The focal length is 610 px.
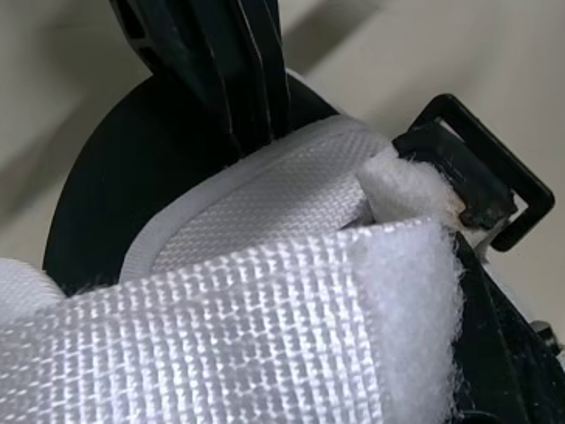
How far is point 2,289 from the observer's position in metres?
0.07

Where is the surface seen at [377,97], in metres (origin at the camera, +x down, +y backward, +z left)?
(-0.033, -0.175, -0.028)

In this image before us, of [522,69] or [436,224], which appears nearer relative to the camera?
[436,224]

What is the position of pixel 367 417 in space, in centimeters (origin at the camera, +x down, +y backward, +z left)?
(1.8, -5.5, -0.8)

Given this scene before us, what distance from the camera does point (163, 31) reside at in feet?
0.39

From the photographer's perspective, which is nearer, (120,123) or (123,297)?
(123,297)

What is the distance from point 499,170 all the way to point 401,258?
40mm

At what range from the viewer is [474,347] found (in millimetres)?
64

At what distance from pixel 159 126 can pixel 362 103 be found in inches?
2.34

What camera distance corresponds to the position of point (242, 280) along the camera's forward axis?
2.28 inches

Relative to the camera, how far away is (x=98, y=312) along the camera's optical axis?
0.06 metres

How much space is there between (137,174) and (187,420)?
99mm

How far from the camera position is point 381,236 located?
0.06 m

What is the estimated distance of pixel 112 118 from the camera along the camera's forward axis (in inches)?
5.96

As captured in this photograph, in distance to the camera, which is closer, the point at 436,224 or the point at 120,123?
the point at 436,224

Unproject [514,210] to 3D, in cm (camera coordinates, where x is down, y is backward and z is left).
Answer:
(0.0, -8.9, -3.5)

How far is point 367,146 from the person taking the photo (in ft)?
0.39

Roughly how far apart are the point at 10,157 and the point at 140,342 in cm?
13.1

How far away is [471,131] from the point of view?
94 millimetres

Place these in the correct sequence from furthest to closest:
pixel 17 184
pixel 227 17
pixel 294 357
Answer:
pixel 17 184 → pixel 227 17 → pixel 294 357

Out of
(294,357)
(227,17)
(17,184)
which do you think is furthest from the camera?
(17,184)

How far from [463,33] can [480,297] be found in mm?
131

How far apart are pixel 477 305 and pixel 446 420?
13mm
